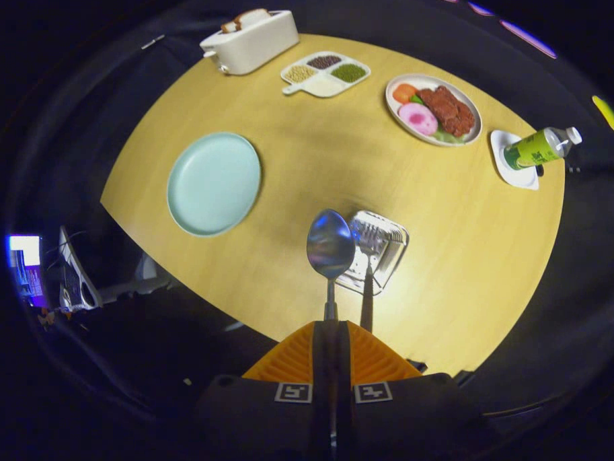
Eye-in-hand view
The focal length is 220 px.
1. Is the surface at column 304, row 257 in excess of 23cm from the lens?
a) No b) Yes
b
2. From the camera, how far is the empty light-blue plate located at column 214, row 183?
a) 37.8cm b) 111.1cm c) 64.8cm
a
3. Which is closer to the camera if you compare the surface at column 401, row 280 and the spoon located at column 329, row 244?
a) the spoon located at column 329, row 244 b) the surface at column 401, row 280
a
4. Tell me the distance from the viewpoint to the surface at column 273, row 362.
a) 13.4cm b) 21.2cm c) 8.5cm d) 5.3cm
c
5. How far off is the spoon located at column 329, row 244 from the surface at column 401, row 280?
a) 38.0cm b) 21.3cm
b
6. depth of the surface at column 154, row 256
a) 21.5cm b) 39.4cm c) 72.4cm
b
